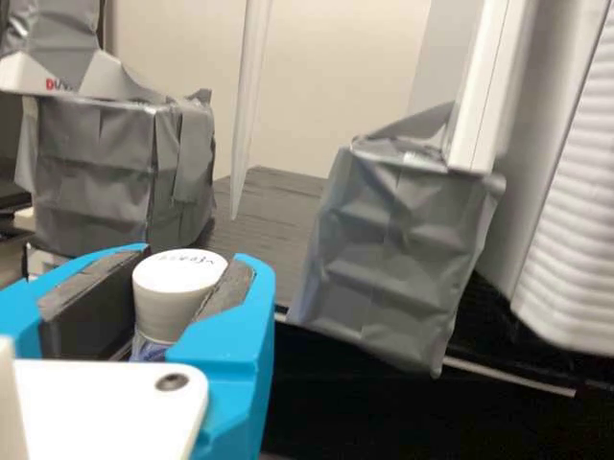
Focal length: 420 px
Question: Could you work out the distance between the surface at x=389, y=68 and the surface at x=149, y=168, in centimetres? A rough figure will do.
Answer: 57 cm

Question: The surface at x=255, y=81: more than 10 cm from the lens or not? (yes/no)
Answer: yes

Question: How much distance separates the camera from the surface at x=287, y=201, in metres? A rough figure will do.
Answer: 0.57 m

